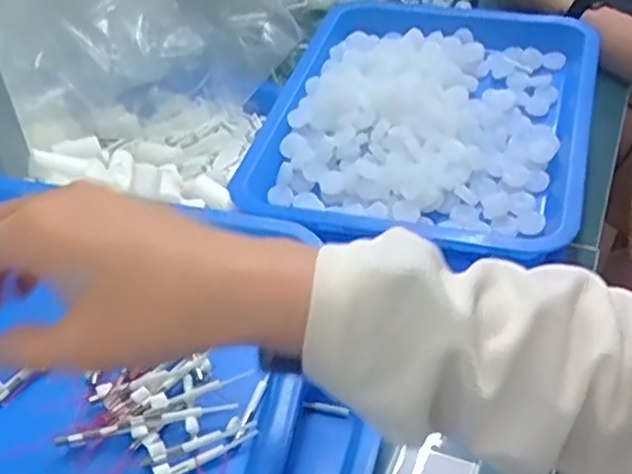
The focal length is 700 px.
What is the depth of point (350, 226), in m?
0.575
